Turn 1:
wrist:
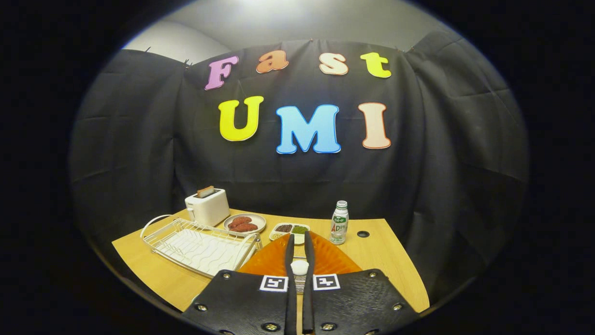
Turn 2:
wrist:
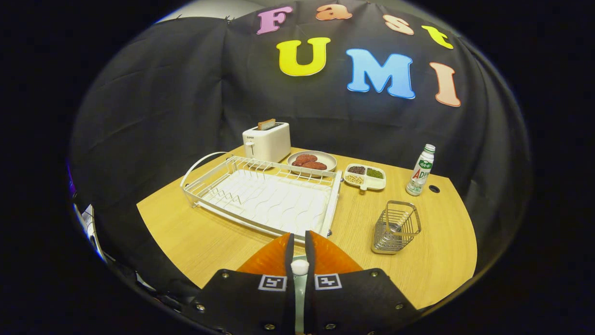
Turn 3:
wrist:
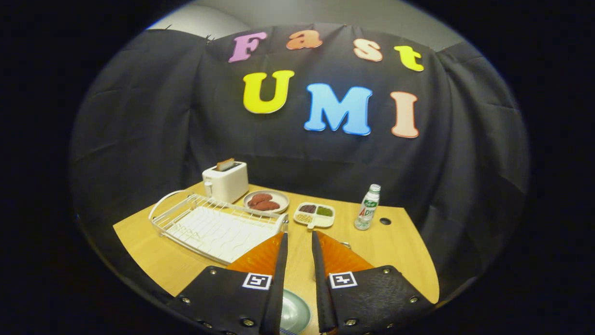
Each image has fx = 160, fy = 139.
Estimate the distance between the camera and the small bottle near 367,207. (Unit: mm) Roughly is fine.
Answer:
486 millimetres
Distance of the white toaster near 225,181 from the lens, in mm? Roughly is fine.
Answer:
599 millimetres
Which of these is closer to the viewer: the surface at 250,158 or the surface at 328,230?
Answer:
The surface at 328,230
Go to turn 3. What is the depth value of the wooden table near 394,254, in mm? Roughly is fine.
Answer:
358 millimetres
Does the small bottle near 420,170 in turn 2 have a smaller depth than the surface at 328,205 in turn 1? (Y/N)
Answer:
Y
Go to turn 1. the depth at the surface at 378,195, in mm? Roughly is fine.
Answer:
798 millimetres
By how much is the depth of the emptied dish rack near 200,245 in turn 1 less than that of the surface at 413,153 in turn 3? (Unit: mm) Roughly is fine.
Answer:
246 millimetres
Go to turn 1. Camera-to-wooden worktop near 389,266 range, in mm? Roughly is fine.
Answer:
334 millimetres
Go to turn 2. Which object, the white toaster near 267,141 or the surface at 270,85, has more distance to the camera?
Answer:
The surface at 270,85
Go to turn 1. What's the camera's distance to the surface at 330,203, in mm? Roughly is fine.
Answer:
857 millimetres
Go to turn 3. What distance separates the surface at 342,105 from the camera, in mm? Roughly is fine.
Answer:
740 millimetres
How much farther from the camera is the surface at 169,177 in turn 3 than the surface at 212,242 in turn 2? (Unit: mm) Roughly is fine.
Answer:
524 millimetres
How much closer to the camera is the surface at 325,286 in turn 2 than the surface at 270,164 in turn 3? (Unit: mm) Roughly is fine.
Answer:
844 millimetres
